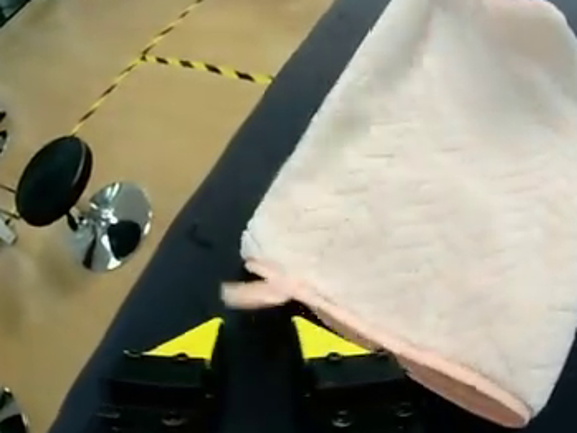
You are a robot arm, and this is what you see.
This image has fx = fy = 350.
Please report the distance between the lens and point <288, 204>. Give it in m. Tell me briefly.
Point <288, 204> is at a depth of 0.22 m.
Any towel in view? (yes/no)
Yes
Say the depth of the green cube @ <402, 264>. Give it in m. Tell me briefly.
I don't see the green cube anywhere in the frame.
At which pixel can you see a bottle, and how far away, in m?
I don't see a bottle.
